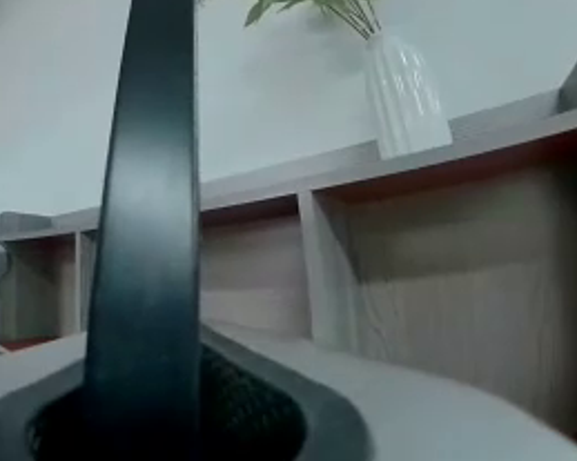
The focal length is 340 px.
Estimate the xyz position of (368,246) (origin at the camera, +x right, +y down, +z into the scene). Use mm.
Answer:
(89, 18, 398)

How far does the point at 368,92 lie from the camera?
322mm

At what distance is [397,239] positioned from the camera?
1.267ft

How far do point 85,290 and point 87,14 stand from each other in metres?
0.772

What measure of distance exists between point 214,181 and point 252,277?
149 millimetres

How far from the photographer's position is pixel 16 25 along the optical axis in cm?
92.0

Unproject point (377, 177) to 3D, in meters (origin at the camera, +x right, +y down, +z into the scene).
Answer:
(0.070, -0.039, 0.270)

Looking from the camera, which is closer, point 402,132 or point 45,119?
point 402,132

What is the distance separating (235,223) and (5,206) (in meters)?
0.828

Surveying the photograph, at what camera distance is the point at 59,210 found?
650mm

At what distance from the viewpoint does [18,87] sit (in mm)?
827

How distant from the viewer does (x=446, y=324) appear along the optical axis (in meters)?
0.366

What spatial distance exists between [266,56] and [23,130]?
2.714 feet

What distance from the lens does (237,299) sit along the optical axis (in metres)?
0.456

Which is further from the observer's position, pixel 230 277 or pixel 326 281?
pixel 230 277

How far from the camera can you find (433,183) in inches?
13.12

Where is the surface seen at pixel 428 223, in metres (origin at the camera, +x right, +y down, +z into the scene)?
(0.150, -0.004, 0.375)

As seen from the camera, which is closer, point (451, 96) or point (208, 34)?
point (451, 96)

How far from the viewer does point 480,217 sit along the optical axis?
14.12 inches

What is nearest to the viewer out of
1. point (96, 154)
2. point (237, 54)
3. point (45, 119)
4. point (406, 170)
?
point (406, 170)

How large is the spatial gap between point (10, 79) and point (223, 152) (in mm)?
1088

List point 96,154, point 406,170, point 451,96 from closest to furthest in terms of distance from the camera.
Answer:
point 406,170 < point 451,96 < point 96,154

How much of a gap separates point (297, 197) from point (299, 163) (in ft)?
0.485
